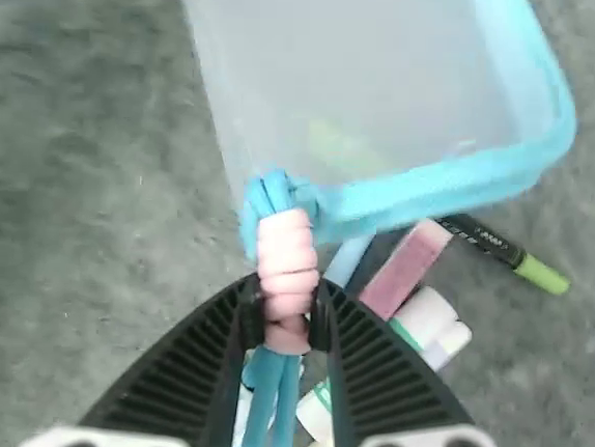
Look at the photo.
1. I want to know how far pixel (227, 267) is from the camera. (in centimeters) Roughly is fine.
23 cm
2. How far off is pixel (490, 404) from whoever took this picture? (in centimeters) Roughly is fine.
23 cm
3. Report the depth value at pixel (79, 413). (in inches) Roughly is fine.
9 in
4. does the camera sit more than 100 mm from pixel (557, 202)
yes
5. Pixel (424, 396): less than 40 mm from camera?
no
